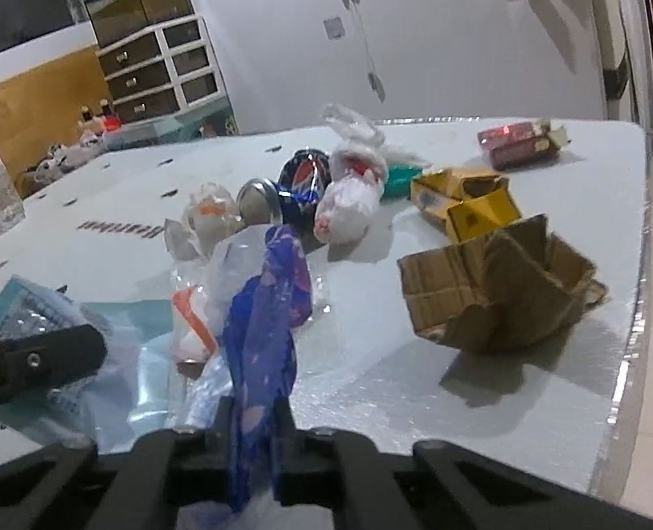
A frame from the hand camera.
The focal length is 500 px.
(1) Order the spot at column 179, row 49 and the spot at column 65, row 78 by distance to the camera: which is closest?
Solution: the spot at column 179, row 49
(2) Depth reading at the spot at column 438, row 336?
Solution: 24.4cm
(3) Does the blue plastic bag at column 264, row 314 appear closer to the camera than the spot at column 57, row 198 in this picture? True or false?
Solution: true
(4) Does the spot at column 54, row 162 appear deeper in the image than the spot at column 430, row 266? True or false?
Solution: true
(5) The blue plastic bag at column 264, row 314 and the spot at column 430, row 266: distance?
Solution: 16.6cm
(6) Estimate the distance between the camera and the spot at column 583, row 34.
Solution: 89.2cm
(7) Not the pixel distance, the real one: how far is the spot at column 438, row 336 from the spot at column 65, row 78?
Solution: 185.2cm
